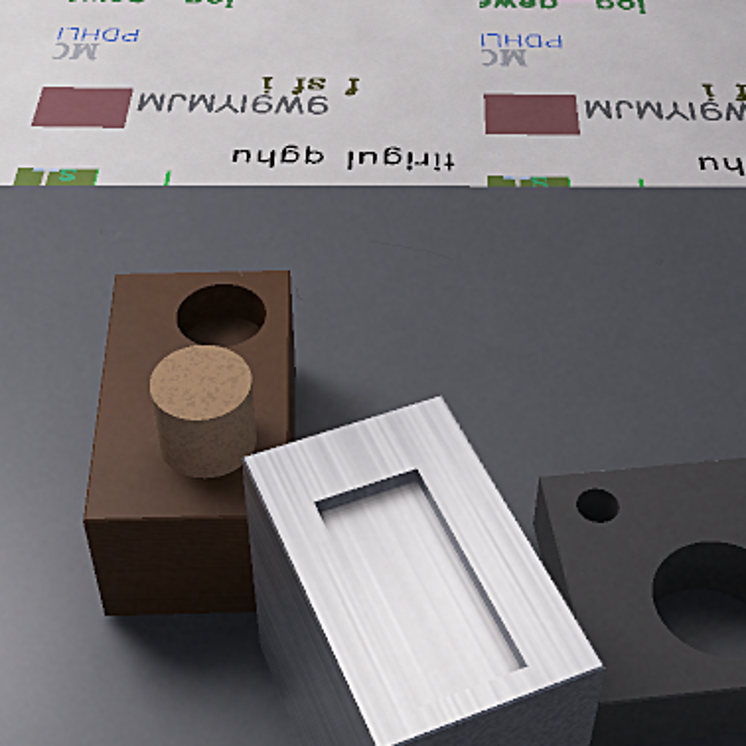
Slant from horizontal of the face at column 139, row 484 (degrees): 0
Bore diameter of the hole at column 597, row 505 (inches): 0.4
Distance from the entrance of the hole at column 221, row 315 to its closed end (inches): 0.5
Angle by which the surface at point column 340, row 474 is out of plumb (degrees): 90
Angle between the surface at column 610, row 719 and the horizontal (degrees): 90
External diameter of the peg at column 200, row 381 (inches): 0.9
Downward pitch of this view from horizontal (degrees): 47
